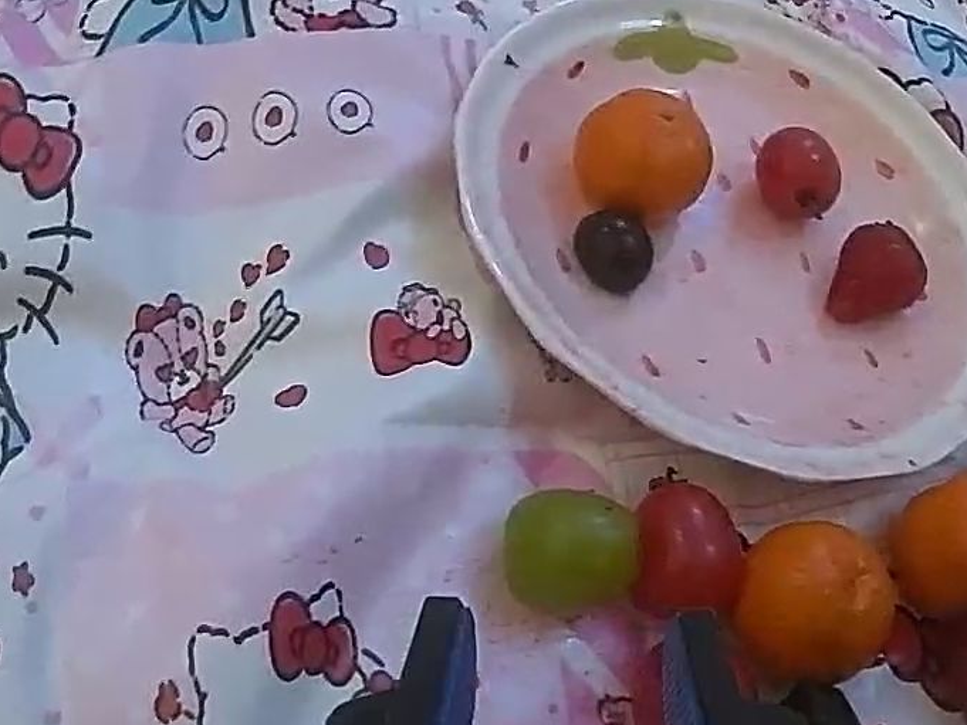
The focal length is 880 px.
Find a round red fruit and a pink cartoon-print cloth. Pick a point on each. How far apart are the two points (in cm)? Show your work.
Round red fruit: pixel (689, 546), depth: about 20.8 cm
Pink cartoon-print cloth: pixel (43, 399), depth: about 19.9 cm
Gap in the image plane: about 17.0 cm
Depth gap = 20.8 - 19.9 = 0.9 cm
Total distance = sqrt(gap in the image plane^2 + depth gap^2) = sqrt(17.0^2 + 0.9^2) = 17.0 cm
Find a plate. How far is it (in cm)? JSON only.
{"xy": [720, 353], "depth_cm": 26.5}
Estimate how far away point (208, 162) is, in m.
0.23
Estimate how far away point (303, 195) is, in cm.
24.0
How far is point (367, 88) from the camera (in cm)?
25.4
